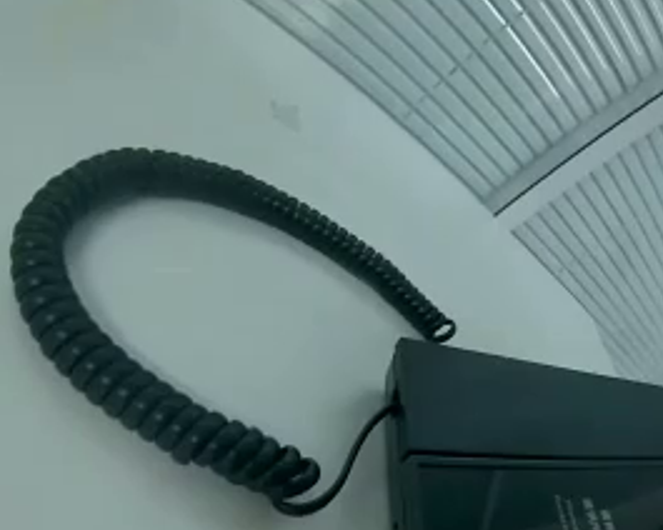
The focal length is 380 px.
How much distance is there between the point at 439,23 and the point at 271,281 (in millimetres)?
345

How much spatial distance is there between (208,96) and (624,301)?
0.673 m

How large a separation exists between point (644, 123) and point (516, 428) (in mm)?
436

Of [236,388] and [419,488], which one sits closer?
[419,488]

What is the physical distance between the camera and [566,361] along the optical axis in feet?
1.071

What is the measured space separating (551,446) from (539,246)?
47.6 centimetres

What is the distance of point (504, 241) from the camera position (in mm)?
413

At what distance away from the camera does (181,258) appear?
0.138 m

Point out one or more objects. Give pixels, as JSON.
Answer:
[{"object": "cord", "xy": [101, 353]}]

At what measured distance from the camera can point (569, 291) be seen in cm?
53.7

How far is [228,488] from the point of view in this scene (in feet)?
0.319

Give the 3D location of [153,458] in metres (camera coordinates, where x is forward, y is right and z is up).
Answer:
(0.093, -0.049, -0.047)

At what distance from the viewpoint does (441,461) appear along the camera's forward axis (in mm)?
93

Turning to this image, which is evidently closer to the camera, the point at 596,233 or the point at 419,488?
the point at 419,488

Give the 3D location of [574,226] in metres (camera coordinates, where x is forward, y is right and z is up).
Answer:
(0.469, 0.333, 0.071)

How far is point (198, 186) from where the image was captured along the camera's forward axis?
6.07 inches

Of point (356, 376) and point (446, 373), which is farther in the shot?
point (356, 376)

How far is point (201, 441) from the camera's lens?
89mm
